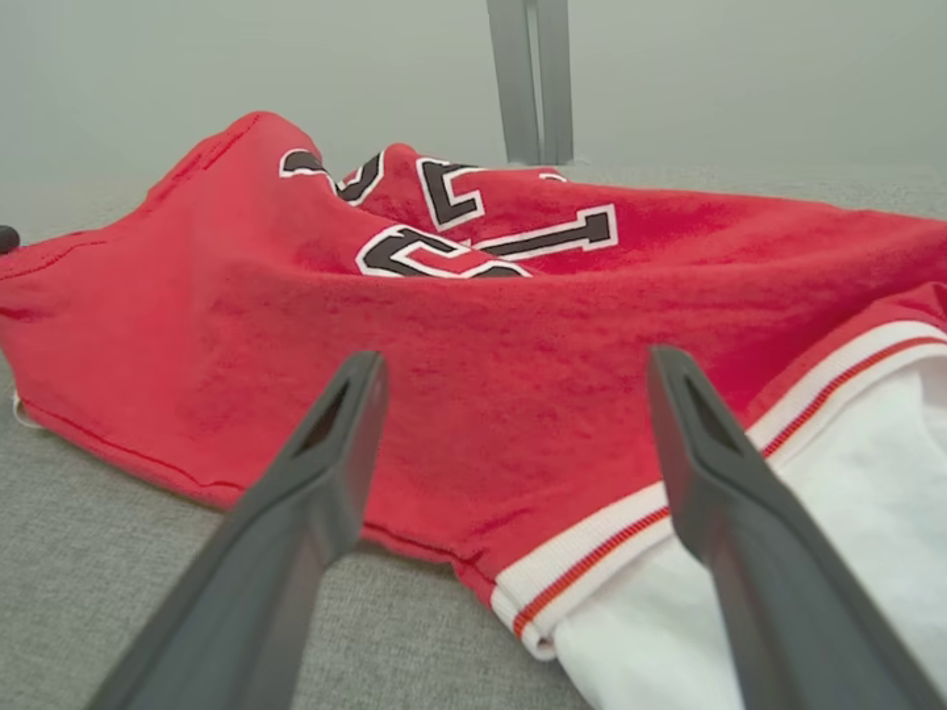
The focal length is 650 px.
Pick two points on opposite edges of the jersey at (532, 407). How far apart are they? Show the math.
Actual size ~ 13.1 cm
Edge pixels: (499, 615), (568, 181)
Size in the image = sqrt((568 - 499)**2 + (615 - 181)**2) = 439 px
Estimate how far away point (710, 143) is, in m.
0.663
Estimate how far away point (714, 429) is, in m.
0.088
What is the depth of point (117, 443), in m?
0.219
